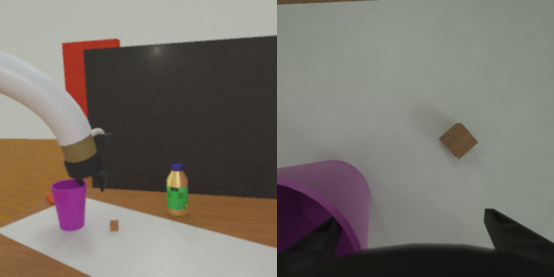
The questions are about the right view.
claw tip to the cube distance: 9.1cm
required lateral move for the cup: left
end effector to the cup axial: 7.0cm
